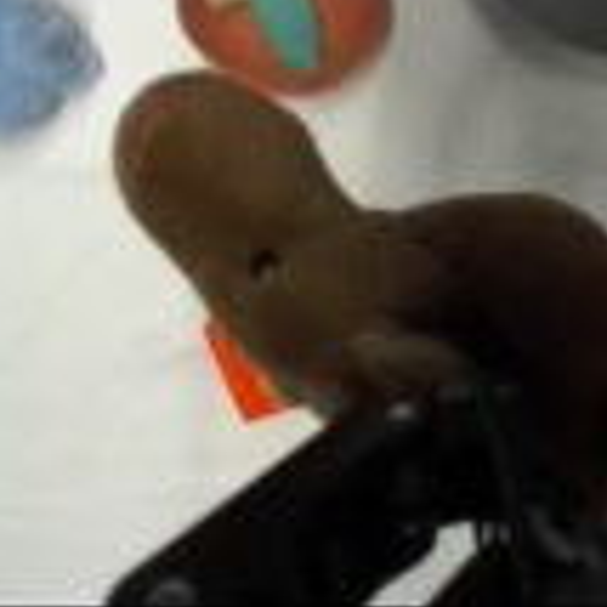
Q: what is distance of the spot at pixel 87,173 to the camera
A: Roughly 16.2 inches.
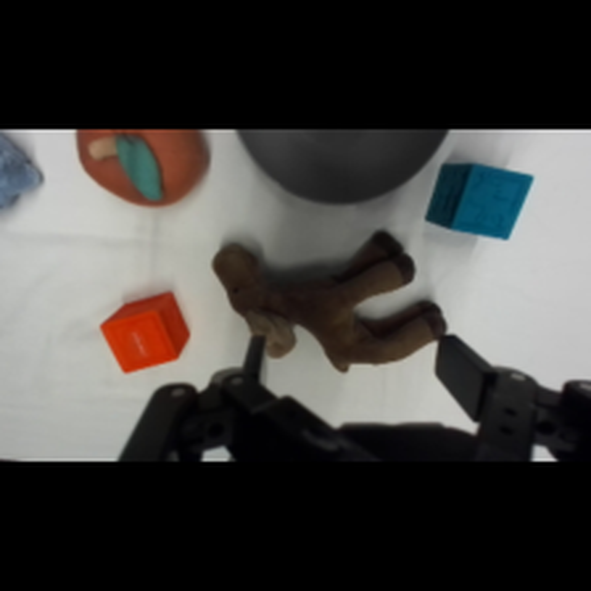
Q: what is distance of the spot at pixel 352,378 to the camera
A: Roughly 15.6 inches.
